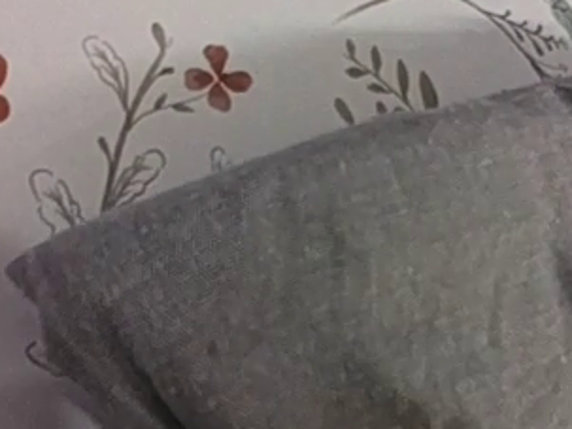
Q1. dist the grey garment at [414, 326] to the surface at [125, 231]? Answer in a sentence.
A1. That's roughly 0.061m.

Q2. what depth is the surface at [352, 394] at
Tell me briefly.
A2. Estimated at 0.119m.

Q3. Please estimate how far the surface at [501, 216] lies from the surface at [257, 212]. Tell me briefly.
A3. About 0.061m, straight-line.

